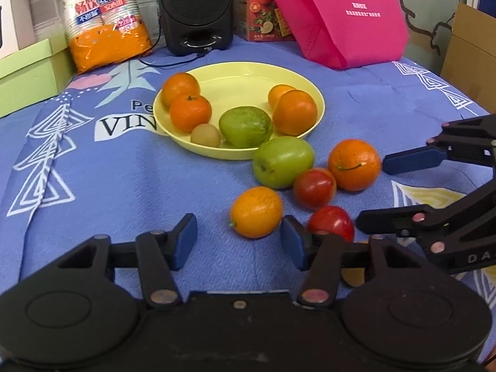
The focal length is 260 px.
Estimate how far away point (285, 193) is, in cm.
18.3
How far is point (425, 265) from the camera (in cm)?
6.1
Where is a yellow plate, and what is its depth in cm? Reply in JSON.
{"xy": [229, 85], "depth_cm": 32.1}
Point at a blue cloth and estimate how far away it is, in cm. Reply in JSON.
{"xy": [89, 169], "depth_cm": 19.8}
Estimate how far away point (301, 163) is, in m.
0.18
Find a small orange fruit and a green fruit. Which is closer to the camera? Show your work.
Small orange fruit: at (256, 212), depth ≈ 14.5 cm
Green fruit: at (278, 162), depth ≈ 17.6 cm
Depths: 14.5 < 17.6
Closer to the camera: small orange fruit
